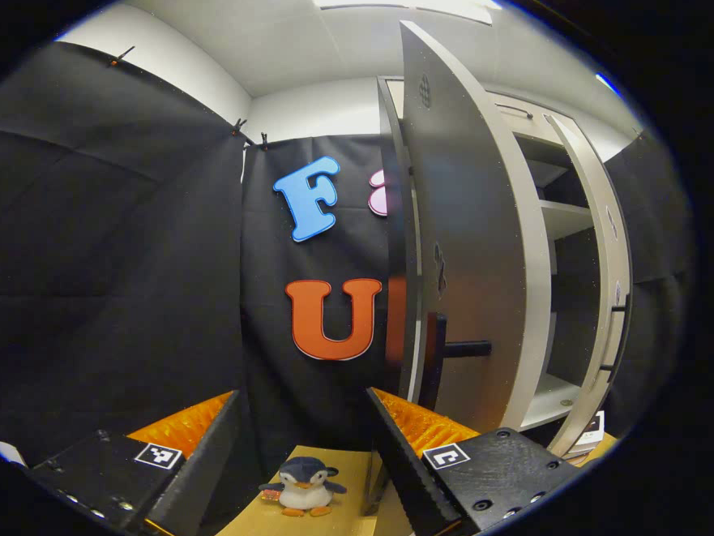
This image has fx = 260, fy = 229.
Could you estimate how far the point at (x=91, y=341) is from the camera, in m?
approx. 0.308 meters

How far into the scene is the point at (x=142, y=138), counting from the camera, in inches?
approx. 16.4 inches

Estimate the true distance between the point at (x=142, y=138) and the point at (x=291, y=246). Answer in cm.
approx. 66.2 centimeters

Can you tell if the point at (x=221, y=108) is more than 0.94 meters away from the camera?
yes

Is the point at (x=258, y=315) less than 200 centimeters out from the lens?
yes

